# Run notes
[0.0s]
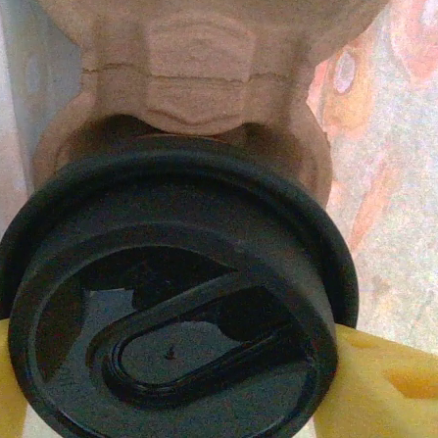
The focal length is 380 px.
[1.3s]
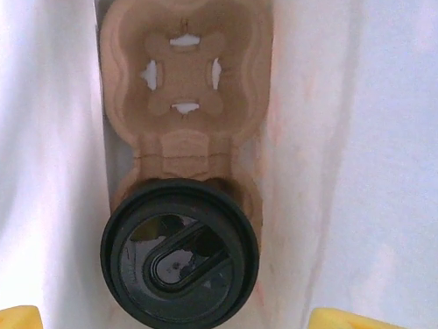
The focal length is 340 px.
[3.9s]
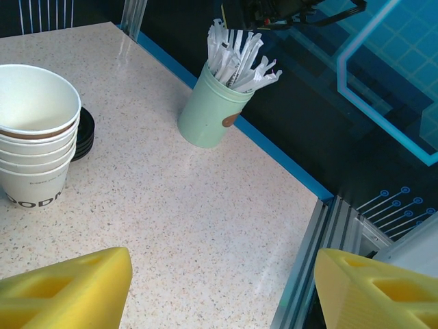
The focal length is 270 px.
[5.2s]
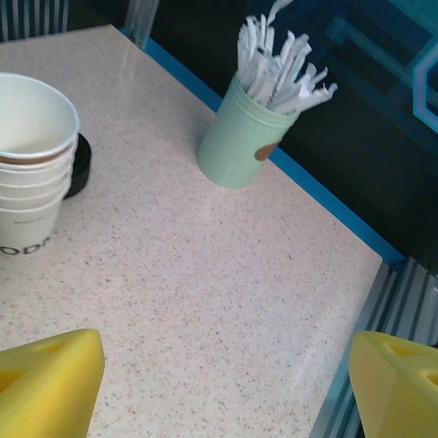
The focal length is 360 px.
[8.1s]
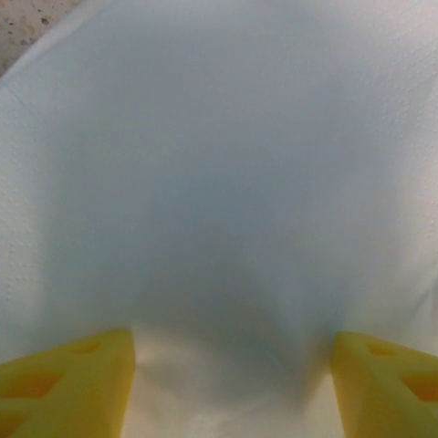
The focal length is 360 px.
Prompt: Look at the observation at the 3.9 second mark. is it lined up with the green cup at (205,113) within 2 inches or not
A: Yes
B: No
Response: B: No

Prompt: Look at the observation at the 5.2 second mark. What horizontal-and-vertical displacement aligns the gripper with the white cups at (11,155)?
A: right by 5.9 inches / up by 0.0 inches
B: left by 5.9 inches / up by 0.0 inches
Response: B: left by 5.9 inches / up by 0.0 inches

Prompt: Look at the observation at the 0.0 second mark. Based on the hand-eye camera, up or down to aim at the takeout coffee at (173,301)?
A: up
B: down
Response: A: up

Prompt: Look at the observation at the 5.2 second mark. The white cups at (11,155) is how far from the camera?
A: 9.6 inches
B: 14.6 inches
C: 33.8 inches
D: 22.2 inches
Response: A: 9.6 inches

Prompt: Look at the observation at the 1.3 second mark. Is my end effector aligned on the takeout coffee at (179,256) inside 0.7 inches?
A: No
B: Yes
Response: A: No

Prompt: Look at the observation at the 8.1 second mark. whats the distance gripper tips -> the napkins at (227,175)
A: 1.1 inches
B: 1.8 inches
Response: B: 1.8 inches

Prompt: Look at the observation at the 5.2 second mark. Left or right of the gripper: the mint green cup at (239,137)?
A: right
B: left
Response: A: right

